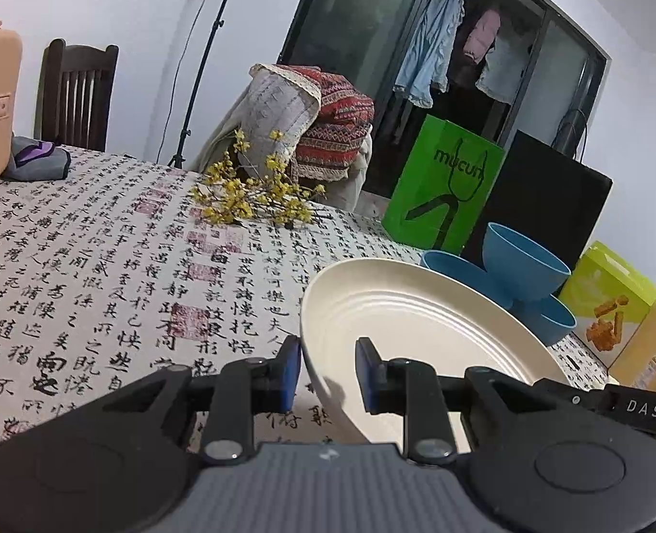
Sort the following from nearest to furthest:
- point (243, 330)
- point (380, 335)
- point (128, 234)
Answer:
point (380, 335) → point (243, 330) → point (128, 234)

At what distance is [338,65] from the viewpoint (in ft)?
6.26

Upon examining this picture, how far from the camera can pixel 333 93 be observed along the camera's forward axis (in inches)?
43.88

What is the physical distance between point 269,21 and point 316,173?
3.522 feet

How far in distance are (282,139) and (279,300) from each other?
75.0cm

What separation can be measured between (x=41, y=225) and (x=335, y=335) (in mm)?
415

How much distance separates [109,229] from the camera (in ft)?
1.34

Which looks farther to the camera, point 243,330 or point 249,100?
point 249,100

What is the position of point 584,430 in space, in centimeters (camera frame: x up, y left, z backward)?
(-3.5, -5.3, -5.5)

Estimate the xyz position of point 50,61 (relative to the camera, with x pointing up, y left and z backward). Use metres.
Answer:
(0.488, 0.672, -0.561)

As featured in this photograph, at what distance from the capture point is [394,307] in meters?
0.24

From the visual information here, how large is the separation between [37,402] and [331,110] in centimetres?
114.6

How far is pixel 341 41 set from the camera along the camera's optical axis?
1834mm

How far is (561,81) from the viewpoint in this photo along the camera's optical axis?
83.30 inches

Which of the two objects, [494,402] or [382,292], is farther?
[382,292]

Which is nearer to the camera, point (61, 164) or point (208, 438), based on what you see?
point (208, 438)

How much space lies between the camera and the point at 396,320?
9.09 inches

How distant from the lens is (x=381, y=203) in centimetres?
352.3

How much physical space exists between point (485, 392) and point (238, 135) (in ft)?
2.16

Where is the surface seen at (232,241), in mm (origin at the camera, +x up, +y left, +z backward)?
(36, 137, -506)

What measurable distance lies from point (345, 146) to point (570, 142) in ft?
7.66

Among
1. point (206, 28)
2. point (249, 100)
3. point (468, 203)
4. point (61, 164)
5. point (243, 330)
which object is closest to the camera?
point (243, 330)

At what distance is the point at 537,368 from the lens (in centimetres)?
22.2
